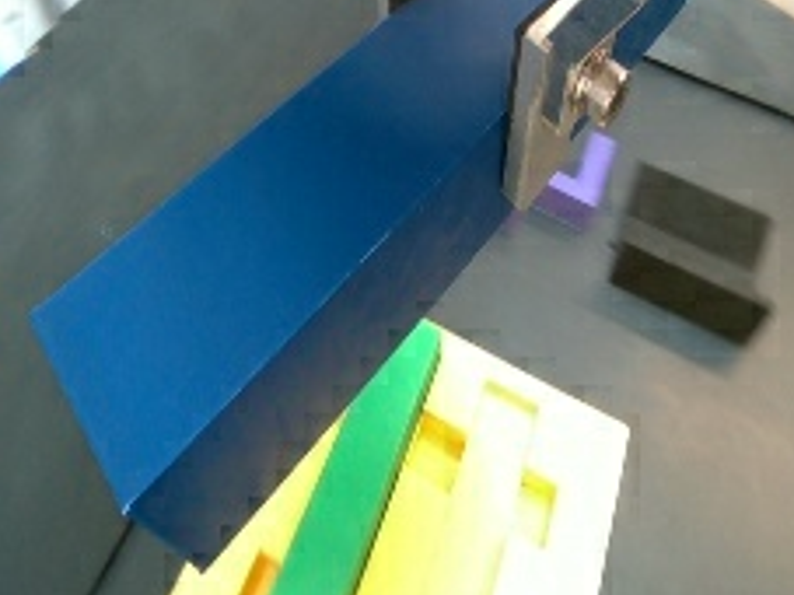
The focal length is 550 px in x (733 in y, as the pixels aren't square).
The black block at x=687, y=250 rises 5 centimetres from the tabletop.
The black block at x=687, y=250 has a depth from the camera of 49 centimetres.
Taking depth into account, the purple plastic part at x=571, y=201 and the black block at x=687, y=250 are 11 centimetres apart.
